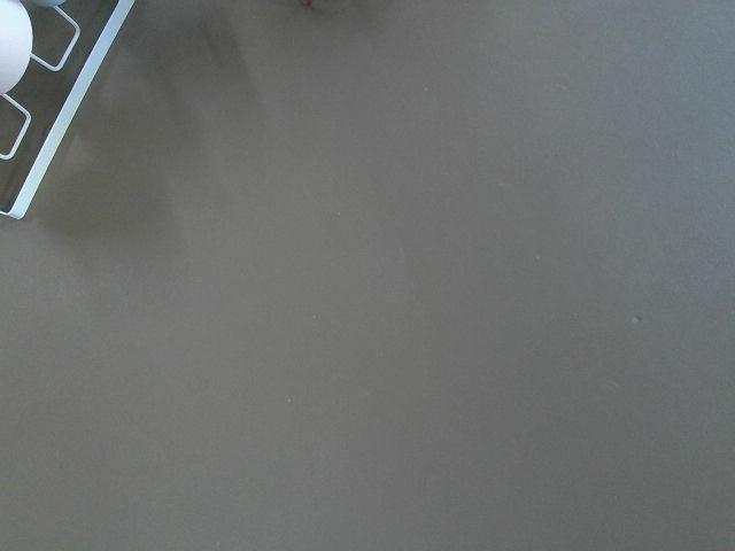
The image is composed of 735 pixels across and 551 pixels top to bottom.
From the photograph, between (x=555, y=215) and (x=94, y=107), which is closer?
(x=555, y=215)

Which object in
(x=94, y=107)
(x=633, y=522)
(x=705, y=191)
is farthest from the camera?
(x=94, y=107)

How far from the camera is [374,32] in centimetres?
43.3

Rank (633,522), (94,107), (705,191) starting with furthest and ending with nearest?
(94,107), (705,191), (633,522)

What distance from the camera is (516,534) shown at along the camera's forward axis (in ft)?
1.20

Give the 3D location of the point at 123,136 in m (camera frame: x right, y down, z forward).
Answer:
(-0.201, -0.117, 0.439)

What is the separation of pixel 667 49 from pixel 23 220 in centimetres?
52.9

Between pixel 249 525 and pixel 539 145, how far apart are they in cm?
35.2

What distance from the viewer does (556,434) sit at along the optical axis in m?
0.37

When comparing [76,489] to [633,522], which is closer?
[633,522]

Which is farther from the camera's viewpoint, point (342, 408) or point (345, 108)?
point (345, 108)

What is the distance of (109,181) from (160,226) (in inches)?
2.34

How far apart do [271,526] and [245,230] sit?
0.22 m

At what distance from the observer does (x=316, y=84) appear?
0.43m

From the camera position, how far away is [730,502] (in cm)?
35.6

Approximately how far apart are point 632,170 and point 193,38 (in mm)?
367

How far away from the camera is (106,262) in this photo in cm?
42.3

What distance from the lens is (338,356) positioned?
395 millimetres

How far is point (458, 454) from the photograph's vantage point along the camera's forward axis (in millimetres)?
377

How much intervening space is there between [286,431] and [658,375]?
0.27 meters

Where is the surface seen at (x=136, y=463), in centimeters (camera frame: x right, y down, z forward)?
(-17.2, 13.7, 39.6)

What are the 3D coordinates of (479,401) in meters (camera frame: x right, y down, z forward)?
(0.079, 0.087, 0.381)

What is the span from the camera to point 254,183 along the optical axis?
1.385 feet
